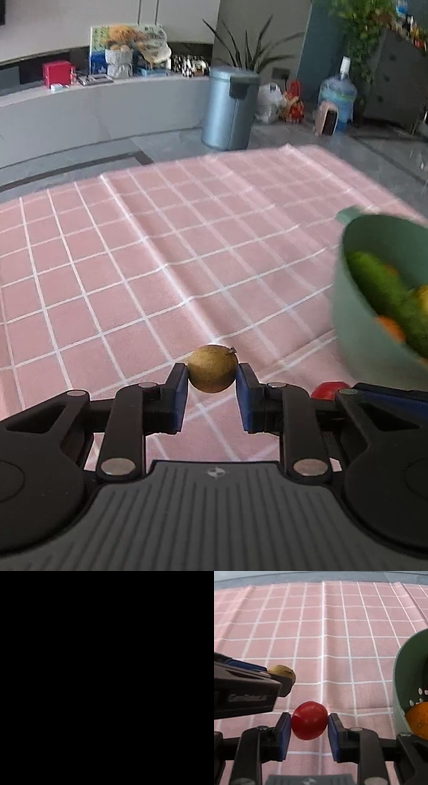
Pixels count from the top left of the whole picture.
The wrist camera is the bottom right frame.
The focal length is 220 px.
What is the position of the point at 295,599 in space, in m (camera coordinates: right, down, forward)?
(-0.050, -0.153, 0.421)

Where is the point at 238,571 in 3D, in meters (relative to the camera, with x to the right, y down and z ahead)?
(-0.619, -0.795, 1.487)

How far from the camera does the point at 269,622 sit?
37.0 centimetres

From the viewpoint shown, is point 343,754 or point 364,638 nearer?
point 343,754

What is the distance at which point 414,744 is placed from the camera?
8.1 centimetres

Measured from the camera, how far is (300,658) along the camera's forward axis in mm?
304

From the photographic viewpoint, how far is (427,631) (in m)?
0.21

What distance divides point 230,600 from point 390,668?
1.160ft

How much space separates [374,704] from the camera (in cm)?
24.6

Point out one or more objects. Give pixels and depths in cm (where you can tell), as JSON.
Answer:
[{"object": "small red tomato", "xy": [309, 724], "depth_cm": 12.8}, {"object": "brown fruit", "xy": [282, 671]}]

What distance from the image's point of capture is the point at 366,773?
6.5 cm

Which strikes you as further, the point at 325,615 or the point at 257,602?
the point at 257,602

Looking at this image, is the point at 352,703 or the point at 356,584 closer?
the point at 352,703

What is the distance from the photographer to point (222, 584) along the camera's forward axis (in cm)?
148.4

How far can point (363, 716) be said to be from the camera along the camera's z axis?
0.780 feet

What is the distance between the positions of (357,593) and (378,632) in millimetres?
135

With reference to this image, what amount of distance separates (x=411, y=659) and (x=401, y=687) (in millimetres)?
30
